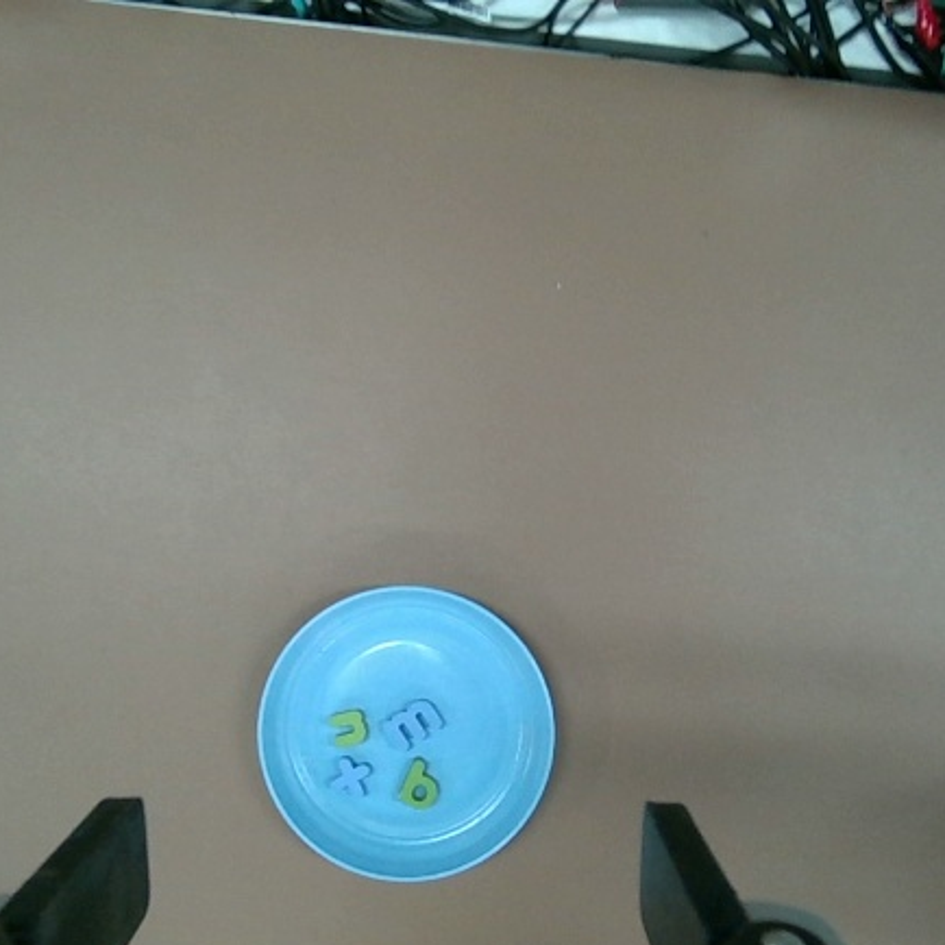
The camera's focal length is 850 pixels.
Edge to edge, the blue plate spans 20.1cm.
